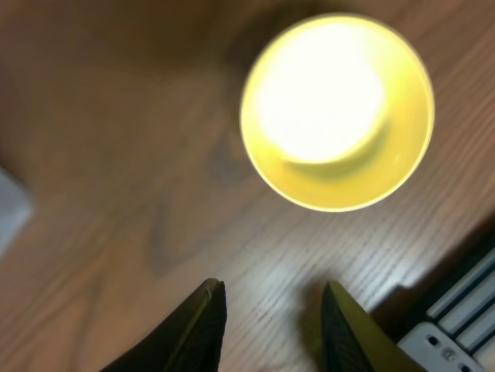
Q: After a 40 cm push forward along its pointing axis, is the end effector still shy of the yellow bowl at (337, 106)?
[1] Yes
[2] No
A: [2] No
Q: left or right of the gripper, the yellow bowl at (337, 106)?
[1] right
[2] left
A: [1] right
